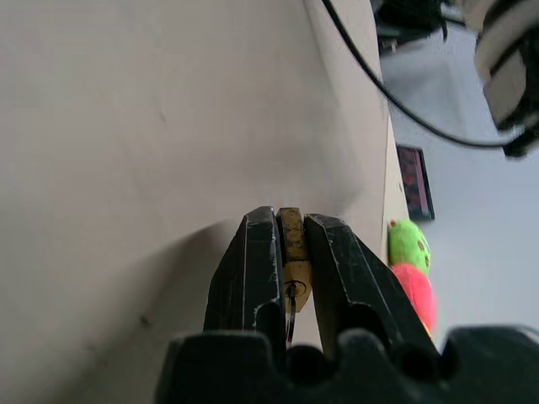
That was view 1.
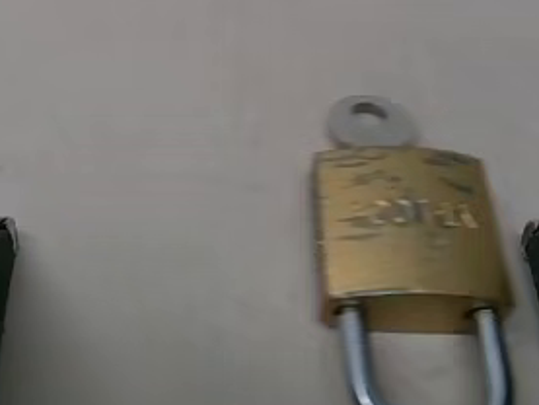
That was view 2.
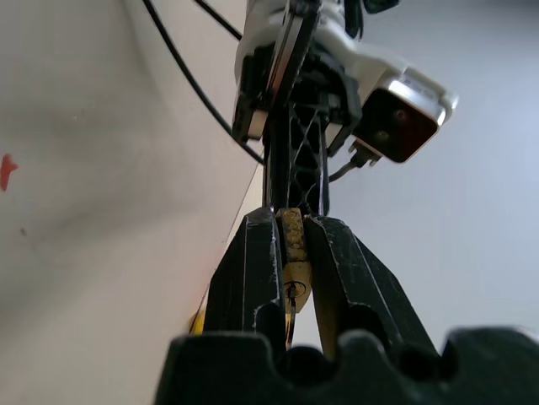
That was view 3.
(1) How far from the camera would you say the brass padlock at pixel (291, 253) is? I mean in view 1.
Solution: Relative to the camera, the brass padlock at pixel (291, 253) sits at a depth of 0.097 m.
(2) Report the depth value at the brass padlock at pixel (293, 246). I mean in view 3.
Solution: The z-distance from the camera to the brass padlock at pixel (293, 246) is 0.096 m.
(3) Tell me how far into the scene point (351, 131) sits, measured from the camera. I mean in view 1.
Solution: From the lens, point (351, 131) is about 0.324 m away.
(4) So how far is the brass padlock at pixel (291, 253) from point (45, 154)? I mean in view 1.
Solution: Measured in 3D, the distance from the brass padlock at pixel (291, 253) to point (45, 154) is 0.064 m.
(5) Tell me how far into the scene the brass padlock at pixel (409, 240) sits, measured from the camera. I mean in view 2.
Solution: The brass padlock at pixel (409, 240) appears at a camera distance of 0.103 m.
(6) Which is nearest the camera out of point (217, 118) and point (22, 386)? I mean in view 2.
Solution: Point (217, 118) and point (22, 386) differ in depth, and the closer of them is point (22, 386).
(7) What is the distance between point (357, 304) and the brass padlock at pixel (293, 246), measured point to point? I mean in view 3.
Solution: The Euclidean distance from point (357, 304) to the brass padlock at pixel (293, 246) measures 0.033 m.
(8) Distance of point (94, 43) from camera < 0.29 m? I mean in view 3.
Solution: yes
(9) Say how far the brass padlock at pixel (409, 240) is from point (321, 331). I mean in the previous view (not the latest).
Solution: The distance of the brass padlock at pixel (409, 240) from point (321, 331) is about 0.017 m.
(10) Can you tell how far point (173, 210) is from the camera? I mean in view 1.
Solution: Point (173, 210) sits 0.089 m from the camera.
